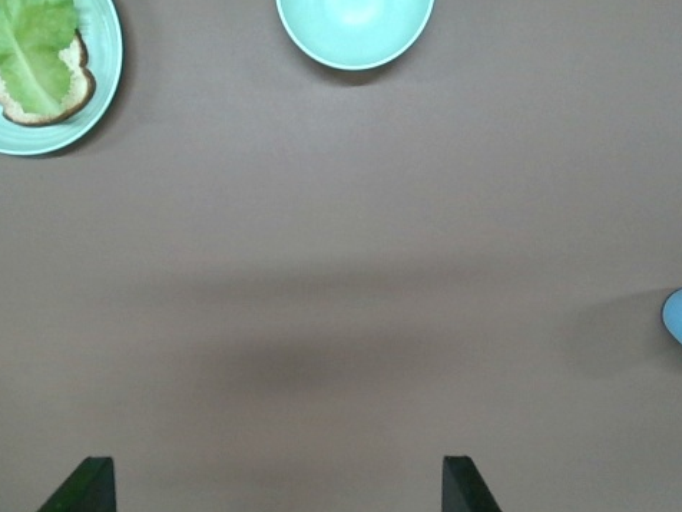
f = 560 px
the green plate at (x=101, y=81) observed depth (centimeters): 51.1
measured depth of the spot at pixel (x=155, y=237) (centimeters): 54.7
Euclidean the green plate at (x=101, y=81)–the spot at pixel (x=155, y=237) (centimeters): 15.6
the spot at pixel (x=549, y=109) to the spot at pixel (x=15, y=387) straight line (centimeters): 61.4
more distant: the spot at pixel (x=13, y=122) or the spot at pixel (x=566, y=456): spot at pixel (x=566, y=456)
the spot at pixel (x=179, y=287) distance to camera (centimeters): 55.7
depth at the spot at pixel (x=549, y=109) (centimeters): 54.0
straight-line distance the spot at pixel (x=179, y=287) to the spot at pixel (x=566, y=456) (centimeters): 45.0
